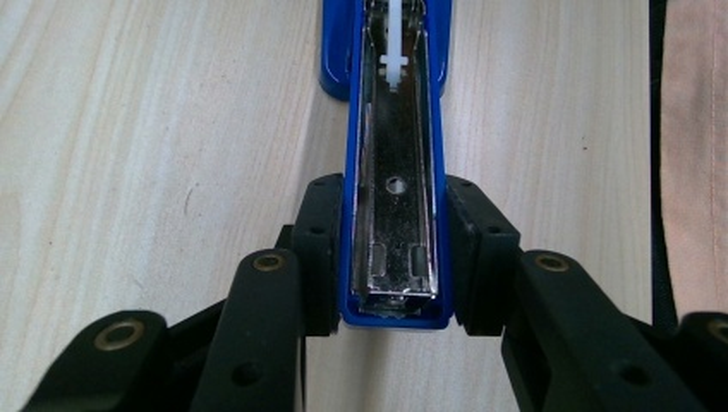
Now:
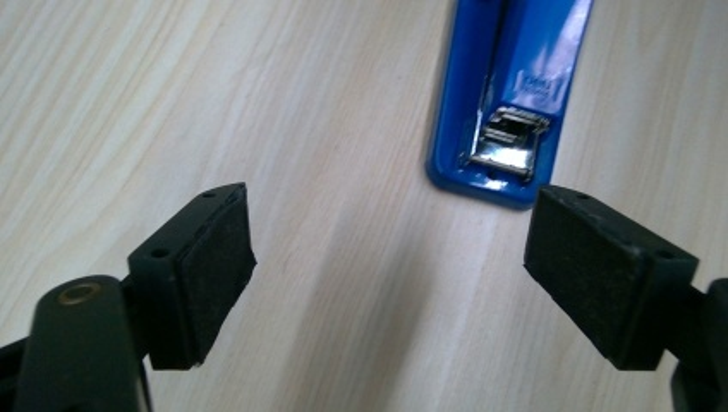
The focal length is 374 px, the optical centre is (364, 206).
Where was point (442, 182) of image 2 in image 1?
[340, 93]
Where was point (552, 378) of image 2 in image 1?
hidden
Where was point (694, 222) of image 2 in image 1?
[594, 94]
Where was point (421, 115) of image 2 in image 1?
[308, 31]
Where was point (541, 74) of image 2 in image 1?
out of view
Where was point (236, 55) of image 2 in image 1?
out of view
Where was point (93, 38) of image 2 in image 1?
out of view
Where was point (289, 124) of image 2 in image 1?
[168, 60]
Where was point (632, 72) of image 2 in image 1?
out of view
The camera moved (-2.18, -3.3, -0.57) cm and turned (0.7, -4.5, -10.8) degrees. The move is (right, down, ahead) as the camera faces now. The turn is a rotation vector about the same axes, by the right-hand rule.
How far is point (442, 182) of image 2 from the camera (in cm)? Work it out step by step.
Same point in image 1: (340, 93)
Lens distortion: small
Corrected for the turn = (340, 93) rotated by (-0.7, 4.5, 10.8) degrees = (390, 98)
Shift in y = 98 - 182 = -84 px
Pixels from centre = 98 - 206 = -108 px
Depth = (focal length * move down - pixels from centre * move ahead) / shift = (374 * (-3.3) - (-108) * (-0.57)) / (-84) = (-1234.2 - 61.56) / (-84) = -1295.76 / (-84) = 15.4 cm
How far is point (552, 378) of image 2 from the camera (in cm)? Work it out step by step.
Same point in image 1: hidden, so can't triangulate
Depth: about 14.1 cm
